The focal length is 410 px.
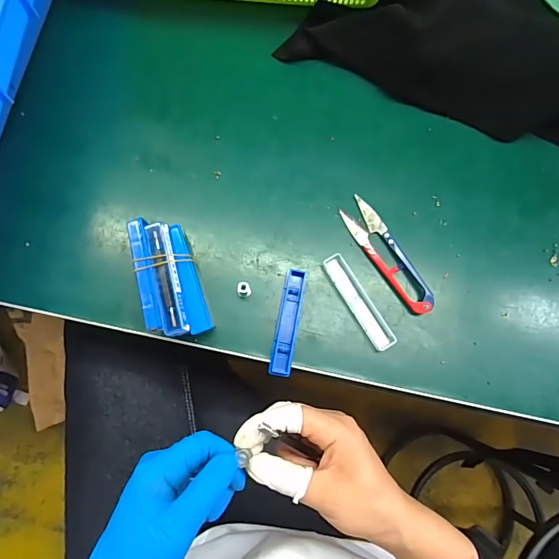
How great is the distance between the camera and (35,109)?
39.1 centimetres

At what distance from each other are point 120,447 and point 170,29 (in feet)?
1.404

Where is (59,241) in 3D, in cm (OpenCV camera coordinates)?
(-19.3, -3.3, 36.5)

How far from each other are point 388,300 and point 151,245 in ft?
0.685

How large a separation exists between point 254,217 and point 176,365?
0.650ft

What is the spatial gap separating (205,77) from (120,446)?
38.0 cm

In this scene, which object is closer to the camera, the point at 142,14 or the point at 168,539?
the point at 168,539

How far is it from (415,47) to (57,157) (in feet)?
1.120

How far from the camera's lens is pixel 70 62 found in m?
0.404

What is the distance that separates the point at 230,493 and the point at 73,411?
257 mm

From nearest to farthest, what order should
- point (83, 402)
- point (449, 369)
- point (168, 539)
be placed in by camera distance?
point (168, 539) → point (449, 369) → point (83, 402)

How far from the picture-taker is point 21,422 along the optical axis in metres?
1.074

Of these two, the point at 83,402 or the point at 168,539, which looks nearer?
the point at 168,539

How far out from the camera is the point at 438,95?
1.318ft

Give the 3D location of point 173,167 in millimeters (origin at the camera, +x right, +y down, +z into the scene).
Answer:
(-99, -105, 389)

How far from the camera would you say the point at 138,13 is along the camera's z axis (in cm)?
42.2

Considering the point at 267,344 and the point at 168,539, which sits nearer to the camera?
the point at 168,539

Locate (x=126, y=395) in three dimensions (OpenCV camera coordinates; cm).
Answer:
(-15.8, 12.0, 42.7)

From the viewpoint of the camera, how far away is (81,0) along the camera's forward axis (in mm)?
423

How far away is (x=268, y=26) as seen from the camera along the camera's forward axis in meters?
0.429

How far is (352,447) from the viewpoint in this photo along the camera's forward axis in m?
0.274

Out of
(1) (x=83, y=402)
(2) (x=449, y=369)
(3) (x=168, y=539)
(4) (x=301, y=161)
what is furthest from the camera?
(1) (x=83, y=402)

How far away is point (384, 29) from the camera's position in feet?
1.236
